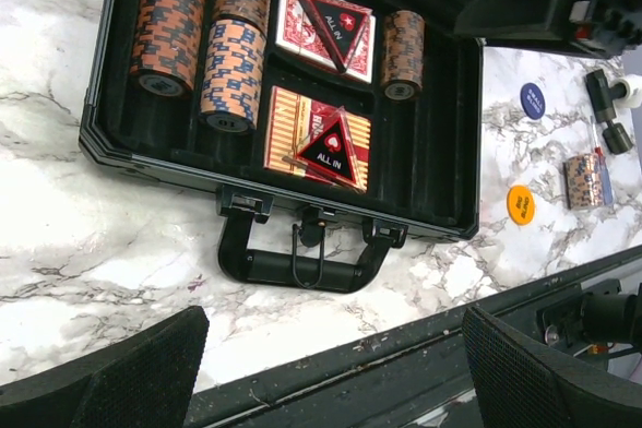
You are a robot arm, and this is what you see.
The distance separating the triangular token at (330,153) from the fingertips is 214 mm.
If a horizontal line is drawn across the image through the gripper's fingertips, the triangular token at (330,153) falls above it.
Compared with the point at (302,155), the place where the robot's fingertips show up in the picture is lower.
